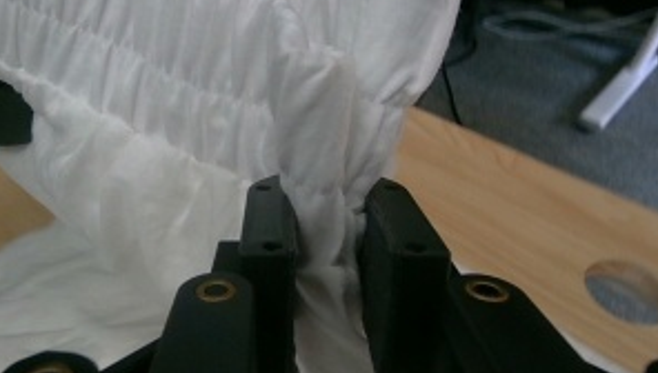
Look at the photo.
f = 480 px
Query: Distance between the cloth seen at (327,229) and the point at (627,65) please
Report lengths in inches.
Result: 71.9 in
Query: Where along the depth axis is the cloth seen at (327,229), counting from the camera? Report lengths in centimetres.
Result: 9.4 cm
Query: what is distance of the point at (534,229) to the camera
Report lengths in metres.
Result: 0.361 m
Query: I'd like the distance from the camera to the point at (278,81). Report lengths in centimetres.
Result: 9.2 cm
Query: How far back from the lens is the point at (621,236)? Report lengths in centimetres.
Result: 36.0 cm
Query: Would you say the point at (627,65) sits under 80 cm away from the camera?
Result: no
